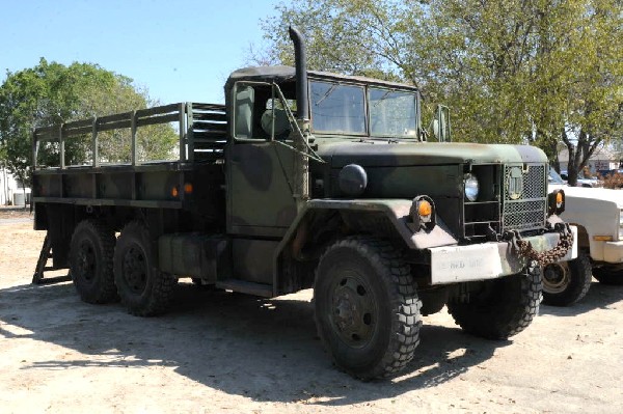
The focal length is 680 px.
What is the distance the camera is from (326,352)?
561 centimetres

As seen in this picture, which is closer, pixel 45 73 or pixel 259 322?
pixel 259 322

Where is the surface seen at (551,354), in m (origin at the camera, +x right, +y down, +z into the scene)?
(2.13, 1.30, 6.00)

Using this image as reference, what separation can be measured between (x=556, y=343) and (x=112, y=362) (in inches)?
159

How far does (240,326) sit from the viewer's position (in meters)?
7.21

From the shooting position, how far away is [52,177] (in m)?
9.52

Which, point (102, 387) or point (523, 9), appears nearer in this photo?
point (102, 387)

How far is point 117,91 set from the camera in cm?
3653

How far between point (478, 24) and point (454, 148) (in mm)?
11715

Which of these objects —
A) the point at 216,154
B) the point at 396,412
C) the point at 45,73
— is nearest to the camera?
the point at 396,412

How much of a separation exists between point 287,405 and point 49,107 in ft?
135

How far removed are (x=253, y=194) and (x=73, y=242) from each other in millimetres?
3721

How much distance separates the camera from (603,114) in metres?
17.8

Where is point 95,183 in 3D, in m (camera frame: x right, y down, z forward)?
(-2.71, -0.30, 8.49)

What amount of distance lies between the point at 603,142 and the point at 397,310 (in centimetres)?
1952

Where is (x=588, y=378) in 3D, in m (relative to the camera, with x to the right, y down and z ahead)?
(2.17, 1.35, 5.33)

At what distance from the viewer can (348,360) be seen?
17.3ft

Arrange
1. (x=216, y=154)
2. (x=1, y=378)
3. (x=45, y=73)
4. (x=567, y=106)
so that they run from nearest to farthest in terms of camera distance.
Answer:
(x=1, y=378) < (x=216, y=154) < (x=567, y=106) < (x=45, y=73)

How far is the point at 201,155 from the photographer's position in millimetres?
7172

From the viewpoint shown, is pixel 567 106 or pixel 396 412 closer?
pixel 396 412

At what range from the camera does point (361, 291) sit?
17.3ft

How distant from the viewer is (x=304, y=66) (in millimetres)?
5688

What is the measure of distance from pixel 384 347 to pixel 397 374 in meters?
0.53
